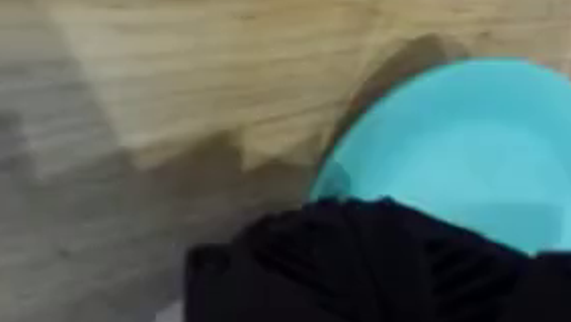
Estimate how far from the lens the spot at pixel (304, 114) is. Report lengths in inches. 7.8 inches.
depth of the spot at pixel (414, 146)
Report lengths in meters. 0.207 meters.
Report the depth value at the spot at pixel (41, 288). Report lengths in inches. 5.7 inches.
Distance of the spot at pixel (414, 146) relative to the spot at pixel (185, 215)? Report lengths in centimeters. 6.9 centimeters.
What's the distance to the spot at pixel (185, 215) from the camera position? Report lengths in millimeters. 172 millimeters.
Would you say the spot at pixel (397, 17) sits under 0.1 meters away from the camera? No.
